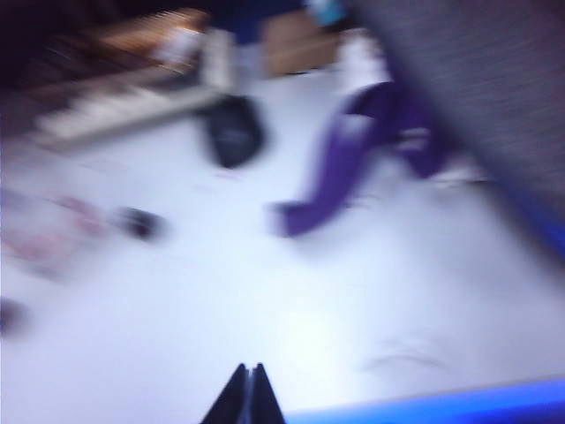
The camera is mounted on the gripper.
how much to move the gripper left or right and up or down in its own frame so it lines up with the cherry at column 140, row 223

The gripper should go 12.0 cm left and 10.5 cm down.

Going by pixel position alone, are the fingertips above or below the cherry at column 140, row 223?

The fingertips appear below the cherry at column 140, row 223 in the image.

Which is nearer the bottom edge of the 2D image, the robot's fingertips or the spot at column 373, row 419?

The spot at column 373, row 419 is nearer the bottom of the 2D image than the robot's fingertips.

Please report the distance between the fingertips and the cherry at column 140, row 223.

That's about 27.1 cm.

